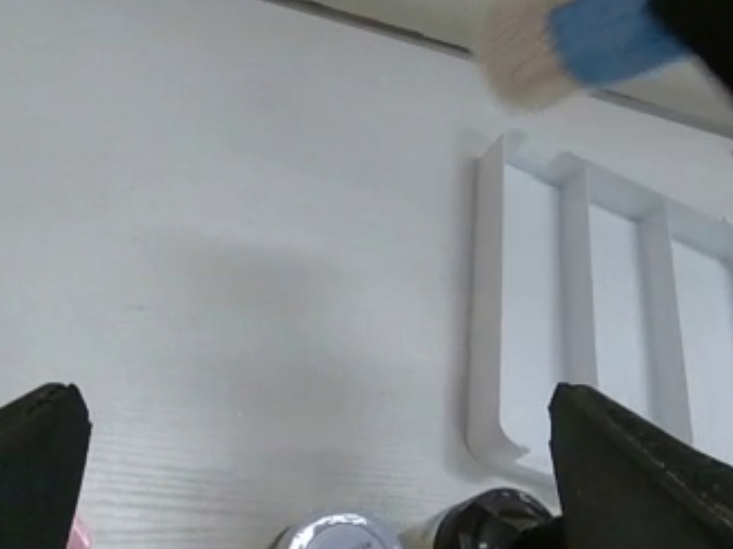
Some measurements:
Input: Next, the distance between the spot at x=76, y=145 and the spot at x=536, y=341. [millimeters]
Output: 329mm
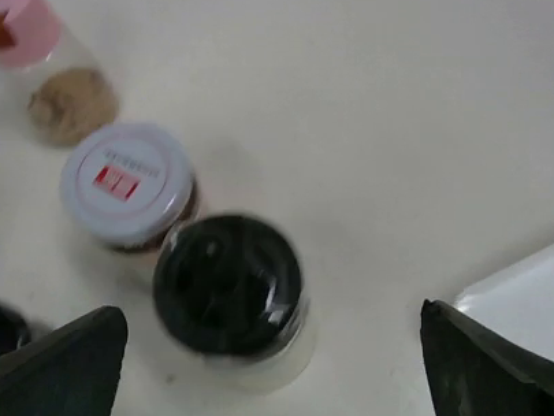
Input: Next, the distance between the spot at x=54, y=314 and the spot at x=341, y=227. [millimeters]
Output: 185mm
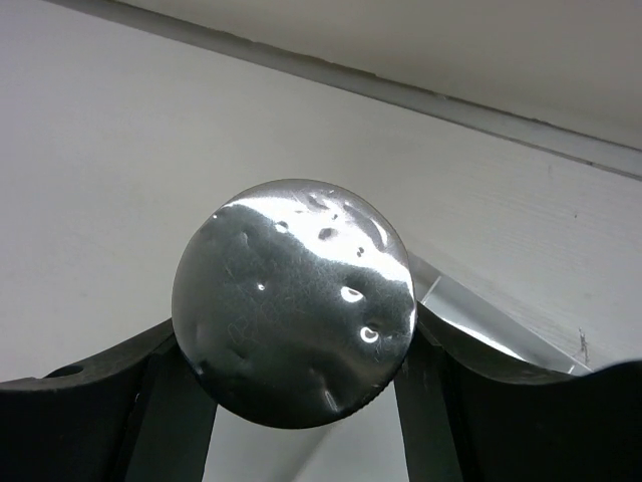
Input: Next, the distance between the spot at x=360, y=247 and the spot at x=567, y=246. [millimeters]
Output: 218mm
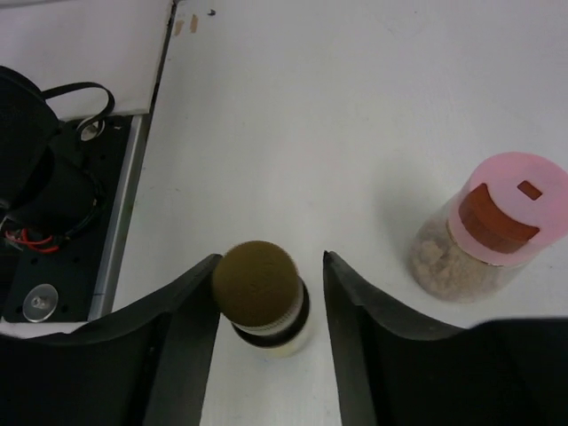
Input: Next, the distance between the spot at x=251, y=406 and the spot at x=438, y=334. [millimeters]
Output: 206mm
